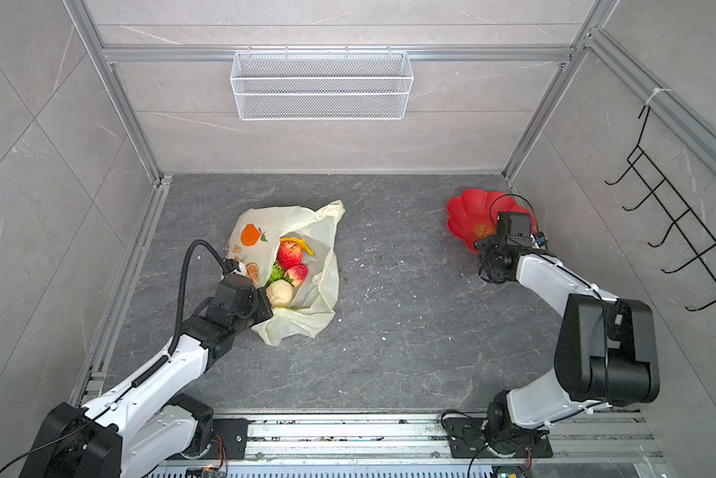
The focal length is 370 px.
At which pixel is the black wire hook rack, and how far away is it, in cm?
(671, 202), 72.0 cm
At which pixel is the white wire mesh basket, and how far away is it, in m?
(296, 90), 0.954 m
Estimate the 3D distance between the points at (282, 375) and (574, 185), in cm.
88.2
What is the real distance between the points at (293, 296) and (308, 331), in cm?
15.4
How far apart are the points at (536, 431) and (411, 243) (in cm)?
51.7
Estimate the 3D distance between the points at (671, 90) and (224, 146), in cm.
107.9
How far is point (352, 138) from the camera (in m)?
1.154
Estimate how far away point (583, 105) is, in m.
0.941
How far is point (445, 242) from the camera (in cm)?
106.3
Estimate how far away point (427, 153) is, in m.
1.208
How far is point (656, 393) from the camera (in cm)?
44.8
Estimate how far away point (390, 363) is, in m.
0.853
